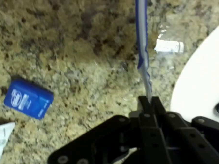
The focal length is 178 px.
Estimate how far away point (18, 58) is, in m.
0.209
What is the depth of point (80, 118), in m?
0.258
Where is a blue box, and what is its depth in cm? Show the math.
Pixel: (28, 98)
Edges: (22, 113), (35, 84)
Size in pixels = √((35 − 22)² + (113 − 84)²) = 32 px
Real size ≈ 3.9 cm
Distance = focal length × real size ÷ size in pixels = 178 × 3.9 ÷ 32 = 21.7 cm
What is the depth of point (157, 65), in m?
0.219
